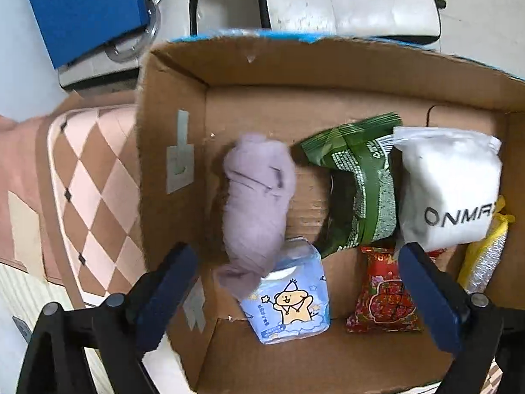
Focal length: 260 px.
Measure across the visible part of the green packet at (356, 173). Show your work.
Physical size ≈ 10.2 cm
Edge pixels: (346, 124), (370, 242)
Size in pixels = √((370 - 346)² + (242 - 124)²) = 120 px
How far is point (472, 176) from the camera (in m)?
0.183
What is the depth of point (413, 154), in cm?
19.5
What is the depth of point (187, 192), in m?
0.195
